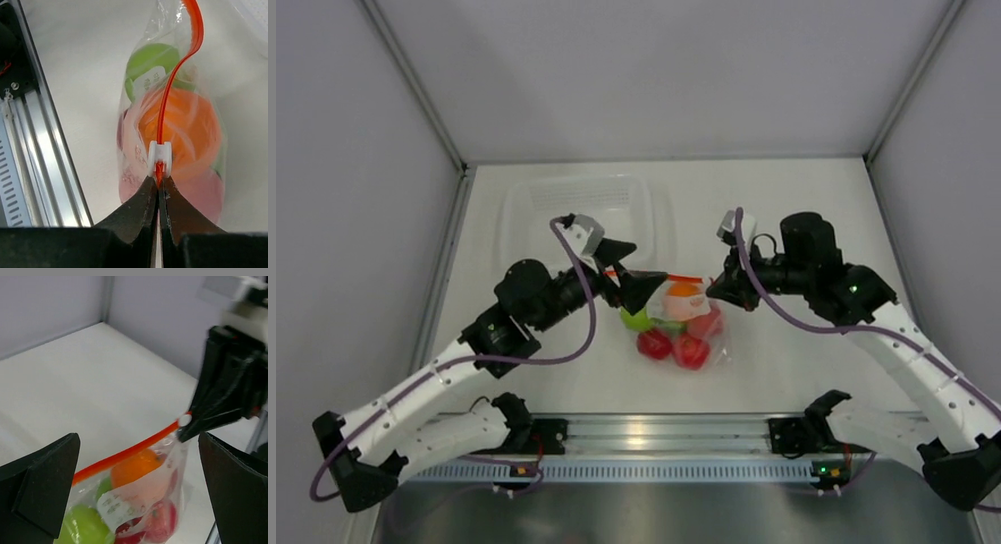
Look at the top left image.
How much more distant than point <140, 90> is point <232, 121> (cm)? Digits only.

14.8

distance camera point <69, 48>
Give it in cm. Digits only.

49.9

Which of point <166, 151> and point <48, 37> is the camera farther from?

point <48, 37>

Quick one: depth of point <81, 216> (cm)? Digits only.

41.3

Is point <262, 228> less than 20 centimetres out from the lens? Write 1 for yes and 0 for no.

0

What is the true 3D distance from point <81, 216> to point <48, 37> (cm)? Digits only.

33.2

Point <232, 121> and point <140, 90>: distance (cm)? Digits only.

20.4

